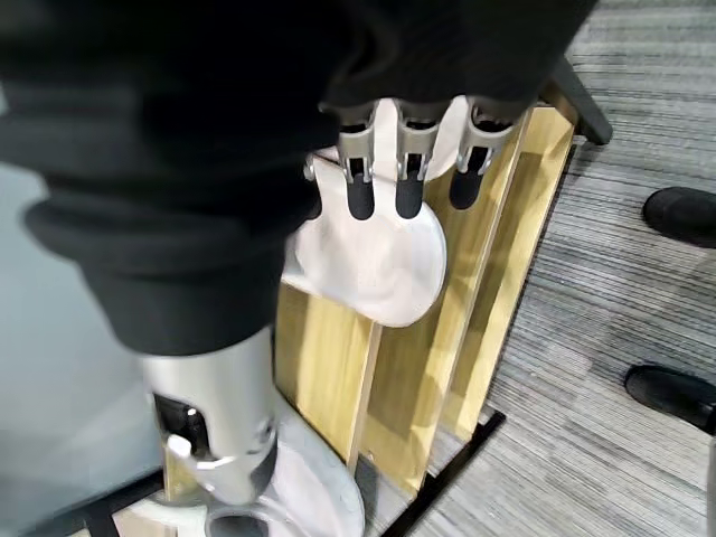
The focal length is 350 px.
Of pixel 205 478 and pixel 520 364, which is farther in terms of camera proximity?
pixel 520 364

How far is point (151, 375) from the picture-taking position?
2.67 inches

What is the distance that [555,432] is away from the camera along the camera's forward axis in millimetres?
618

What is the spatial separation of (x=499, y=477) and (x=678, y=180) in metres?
0.585

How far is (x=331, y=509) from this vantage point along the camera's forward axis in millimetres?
308

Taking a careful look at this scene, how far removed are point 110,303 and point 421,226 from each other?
174mm

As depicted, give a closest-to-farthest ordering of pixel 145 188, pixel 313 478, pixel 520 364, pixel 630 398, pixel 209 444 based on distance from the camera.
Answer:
1. pixel 145 188
2. pixel 209 444
3. pixel 313 478
4. pixel 630 398
5. pixel 520 364

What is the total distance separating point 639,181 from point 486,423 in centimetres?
46.0

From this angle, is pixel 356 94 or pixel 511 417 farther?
pixel 511 417

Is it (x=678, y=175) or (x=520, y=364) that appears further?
(x=520, y=364)

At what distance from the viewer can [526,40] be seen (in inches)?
2.23

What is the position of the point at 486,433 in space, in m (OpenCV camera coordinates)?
(0.259, 0.263, 0.631)

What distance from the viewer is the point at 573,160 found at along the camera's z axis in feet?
1.793

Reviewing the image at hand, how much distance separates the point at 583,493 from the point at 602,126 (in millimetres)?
586

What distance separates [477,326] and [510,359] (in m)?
0.135

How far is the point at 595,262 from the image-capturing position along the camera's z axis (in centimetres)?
54.7

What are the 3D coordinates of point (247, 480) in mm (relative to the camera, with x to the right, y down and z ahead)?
(-24, 49, 89)

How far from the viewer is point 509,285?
0.546 metres

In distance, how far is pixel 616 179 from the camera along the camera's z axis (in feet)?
1.689

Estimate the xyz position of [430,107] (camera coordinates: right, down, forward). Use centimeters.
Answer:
(2.6, -5.3, 10.5)

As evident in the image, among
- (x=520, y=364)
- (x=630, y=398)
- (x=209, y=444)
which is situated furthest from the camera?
(x=520, y=364)

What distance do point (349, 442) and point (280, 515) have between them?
0.141 metres

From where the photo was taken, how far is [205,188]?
0.159 feet
